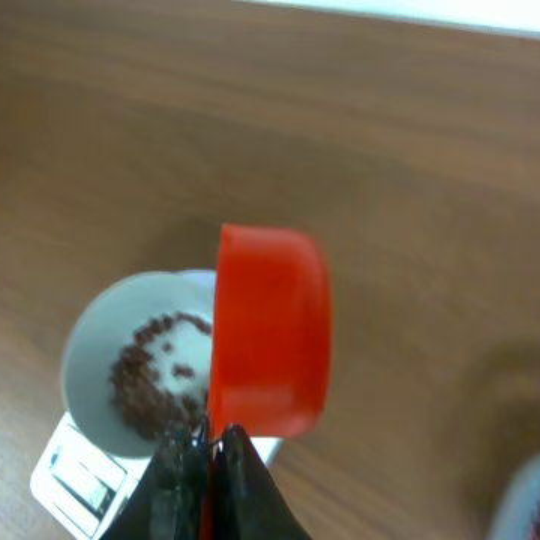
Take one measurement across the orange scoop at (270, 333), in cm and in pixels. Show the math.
Physical size ≈ 2.7 cm
Endpoints: (214, 330), (329, 337)
Size in the image = √((329 − 214)² + (337 − 330)²) = 115 px
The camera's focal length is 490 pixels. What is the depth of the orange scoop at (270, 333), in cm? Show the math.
Depth = focal length × physical size / size in the image = 490 × 2.7 / 115 = 11.5 cm
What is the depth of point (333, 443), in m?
0.33
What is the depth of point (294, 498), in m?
0.33
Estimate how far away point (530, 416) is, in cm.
29.9
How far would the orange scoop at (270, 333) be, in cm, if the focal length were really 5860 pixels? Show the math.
Depth = focal length × physical size / size in the image = 5860 × 2.7 / 115 = 137.6 cm
